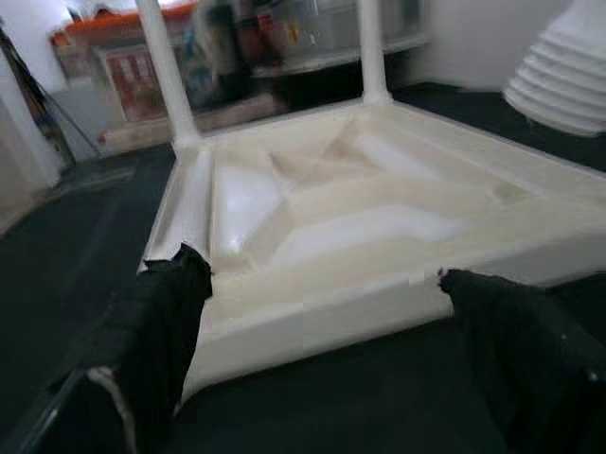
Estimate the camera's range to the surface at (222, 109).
104.9 cm

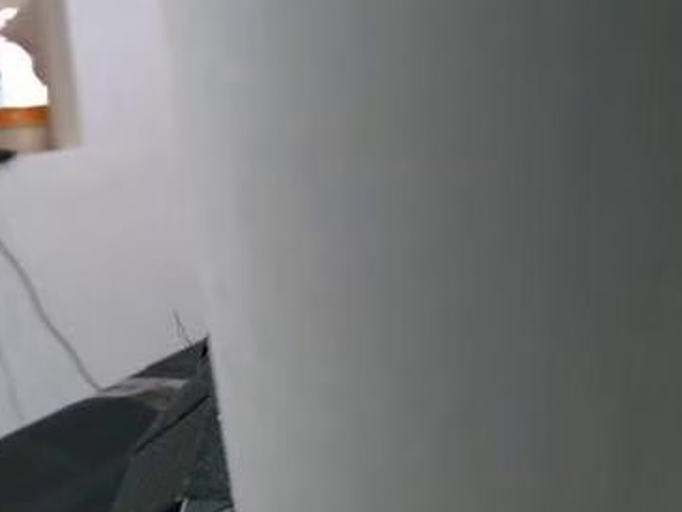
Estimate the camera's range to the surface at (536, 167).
4.0 cm

